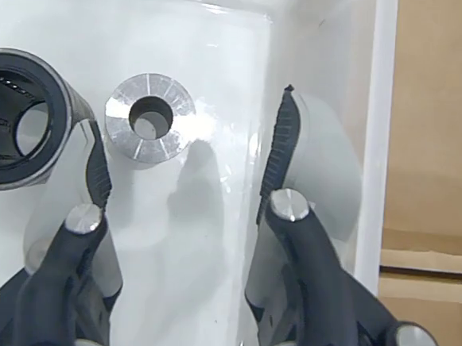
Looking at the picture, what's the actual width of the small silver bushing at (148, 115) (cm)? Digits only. 3.8
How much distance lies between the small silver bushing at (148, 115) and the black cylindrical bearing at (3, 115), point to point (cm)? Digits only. 6.7
